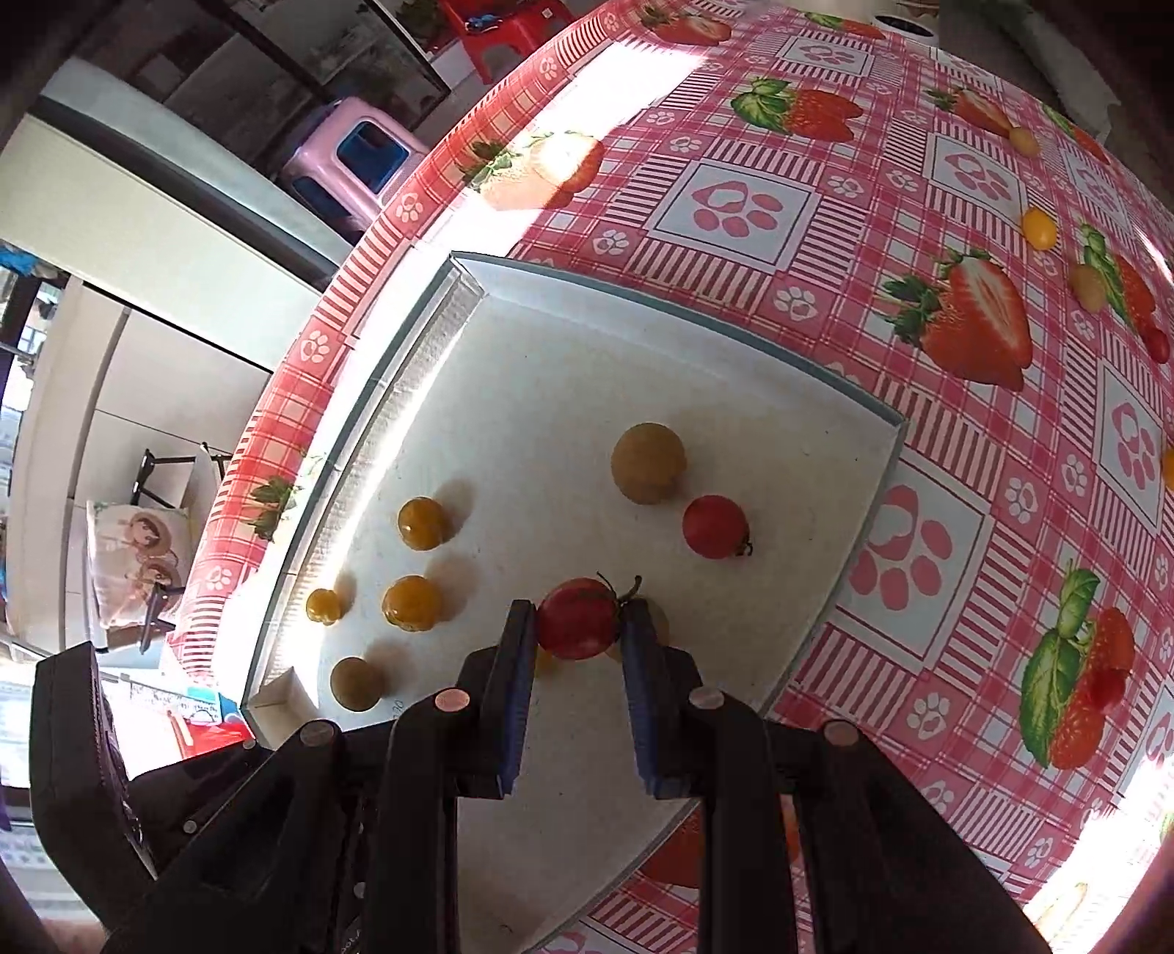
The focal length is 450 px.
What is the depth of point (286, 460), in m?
0.222
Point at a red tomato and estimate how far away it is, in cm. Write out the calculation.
Location: (577, 616)
Edges: (588, 577), (589, 657)
Size in the image = sqrt((589 - 588)^2 + (657 - 577)^2) = 80 px
Actual size: about 2.3 cm
Distance from the camera = focal length * actual size / size in the image = 450 * 2.3 / 80 = 12.9 cm
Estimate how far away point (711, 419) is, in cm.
16.8
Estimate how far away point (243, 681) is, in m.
0.198
